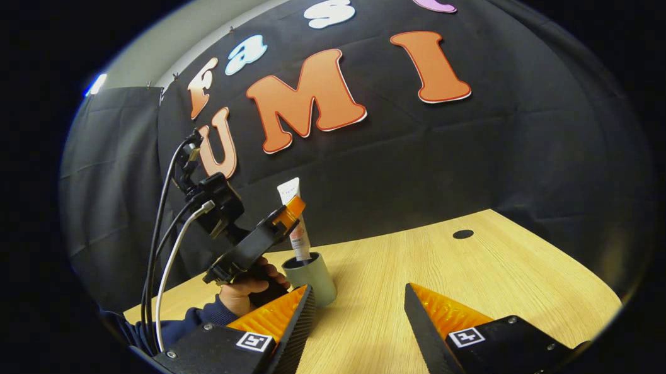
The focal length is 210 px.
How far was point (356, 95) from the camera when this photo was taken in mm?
513

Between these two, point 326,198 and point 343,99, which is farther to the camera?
point 326,198

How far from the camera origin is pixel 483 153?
1.431ft

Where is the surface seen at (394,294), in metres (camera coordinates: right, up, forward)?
(0.099, -0.203, 0.278)

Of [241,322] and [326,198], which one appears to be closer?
[241,322]

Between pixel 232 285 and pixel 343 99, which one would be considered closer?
pixel 232 285

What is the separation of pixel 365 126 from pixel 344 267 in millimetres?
430

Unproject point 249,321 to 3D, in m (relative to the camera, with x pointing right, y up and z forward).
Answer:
(-0.053, -0.088, 0.087)

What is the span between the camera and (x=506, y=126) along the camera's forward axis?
38.0 centimetres

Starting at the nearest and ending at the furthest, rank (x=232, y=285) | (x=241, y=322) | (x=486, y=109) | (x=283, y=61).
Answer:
(x=241, y=322) → (x=232, y=285) → (x=486, y=109) → (x=283, y=61)

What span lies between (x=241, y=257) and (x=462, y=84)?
2.088 ft

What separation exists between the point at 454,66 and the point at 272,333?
0.672 metres

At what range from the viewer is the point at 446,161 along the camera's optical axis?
0.487 metres

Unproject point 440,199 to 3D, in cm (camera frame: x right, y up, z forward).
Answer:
(31.1, -3.7, 52.8)

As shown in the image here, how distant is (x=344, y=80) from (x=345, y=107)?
0.097 meters

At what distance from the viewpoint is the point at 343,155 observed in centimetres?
58.4

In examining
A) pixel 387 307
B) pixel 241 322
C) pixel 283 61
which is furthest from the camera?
pixel 283 61

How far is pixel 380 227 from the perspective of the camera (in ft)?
2.028

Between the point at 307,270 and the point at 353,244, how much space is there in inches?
13.21

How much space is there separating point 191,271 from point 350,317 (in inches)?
37.54

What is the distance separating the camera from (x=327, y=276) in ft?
1.075

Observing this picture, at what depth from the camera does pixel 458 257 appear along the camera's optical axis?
1.047 ft

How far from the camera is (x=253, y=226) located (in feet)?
2.628
